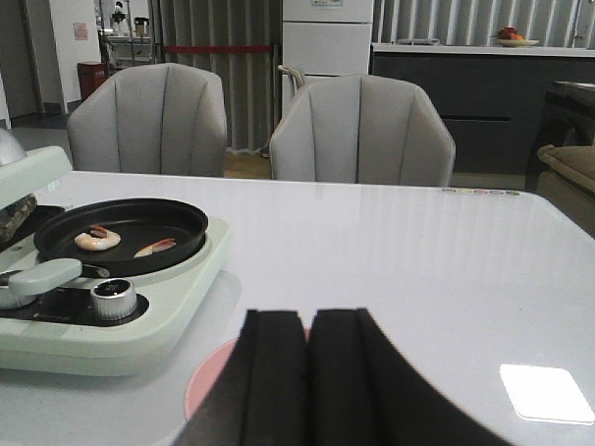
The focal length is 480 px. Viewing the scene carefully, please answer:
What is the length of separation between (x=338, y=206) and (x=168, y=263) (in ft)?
1.29

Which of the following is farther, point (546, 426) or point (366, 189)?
point (366, 189)

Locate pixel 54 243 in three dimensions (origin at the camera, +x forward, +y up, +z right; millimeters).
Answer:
(501, -21, -249)

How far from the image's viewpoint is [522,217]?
77.8 centimetres

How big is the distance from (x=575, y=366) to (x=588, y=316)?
99mm

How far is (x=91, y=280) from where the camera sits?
17.26 inches

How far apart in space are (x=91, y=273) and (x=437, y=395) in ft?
1.36

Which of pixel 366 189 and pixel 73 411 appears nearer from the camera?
pixel 73 411

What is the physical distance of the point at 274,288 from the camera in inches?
21.62

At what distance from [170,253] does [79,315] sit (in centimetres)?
10.4

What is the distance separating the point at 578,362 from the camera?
442 millimetres

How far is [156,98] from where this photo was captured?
152.1 cm

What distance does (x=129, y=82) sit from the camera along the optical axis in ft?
4.91

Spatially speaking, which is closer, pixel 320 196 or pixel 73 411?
pixel 73 411

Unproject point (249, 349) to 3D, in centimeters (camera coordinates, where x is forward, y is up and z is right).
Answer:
(9.5, -2.5, -0.9)

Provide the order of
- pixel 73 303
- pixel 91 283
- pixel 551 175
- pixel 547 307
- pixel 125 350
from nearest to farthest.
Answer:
pixel 125 350, pixel 73 303, pixel 91 283, pixel 547 307, pixel 551 175

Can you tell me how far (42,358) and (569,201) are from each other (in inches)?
58.51

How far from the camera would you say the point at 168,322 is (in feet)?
1.25

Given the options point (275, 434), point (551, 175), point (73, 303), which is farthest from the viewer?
point (551, 175)

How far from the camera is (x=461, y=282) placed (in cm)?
57.3

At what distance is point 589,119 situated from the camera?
1.76 metres

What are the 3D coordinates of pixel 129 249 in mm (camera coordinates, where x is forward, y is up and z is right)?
(511, -27, -177)

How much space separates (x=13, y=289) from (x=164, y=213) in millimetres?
240
